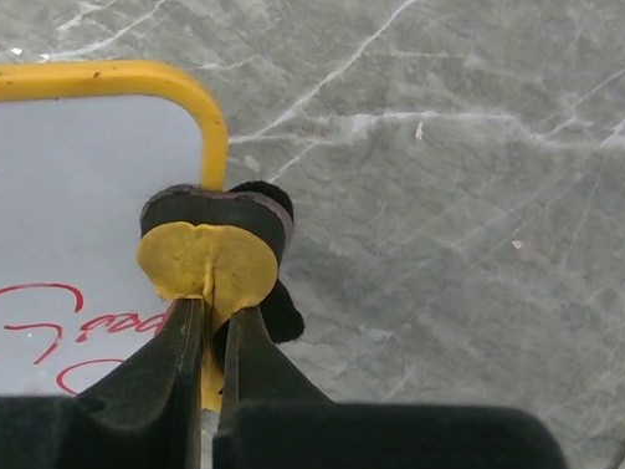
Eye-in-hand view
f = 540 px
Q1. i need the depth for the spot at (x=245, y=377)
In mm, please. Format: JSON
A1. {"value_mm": 85}

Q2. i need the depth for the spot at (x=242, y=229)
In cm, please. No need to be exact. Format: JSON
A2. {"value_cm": 12}

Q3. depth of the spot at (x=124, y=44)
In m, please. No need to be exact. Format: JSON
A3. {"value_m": 0.24}

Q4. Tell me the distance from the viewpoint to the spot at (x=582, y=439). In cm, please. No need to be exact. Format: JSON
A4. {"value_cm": 31}

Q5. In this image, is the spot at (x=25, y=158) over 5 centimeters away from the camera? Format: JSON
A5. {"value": true}

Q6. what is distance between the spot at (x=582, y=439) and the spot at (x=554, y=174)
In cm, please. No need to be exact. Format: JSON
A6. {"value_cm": 14}

